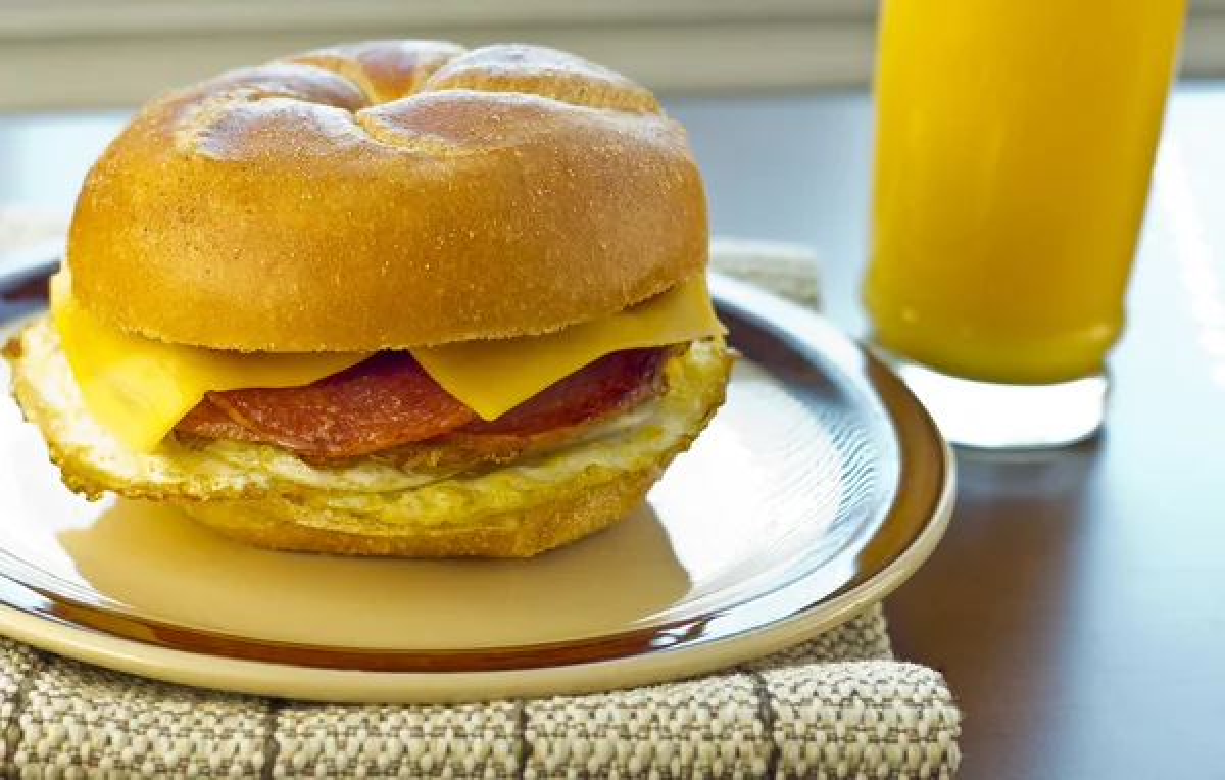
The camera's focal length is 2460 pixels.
Quick question, how long is the yellow cheese seen at (462, 370)?
[A] 17 centimeters
[B] 11 centimeters
B
Give the true size of the golden bagel crust seen at (386, 201) along its longest axis.
[A] 10 centimeters
[B] 7 centimeters
A
distance from camera to the yellow cheese seen at (462, 370)?
[A] 74 centimeters
[B] 41 centimeters
B
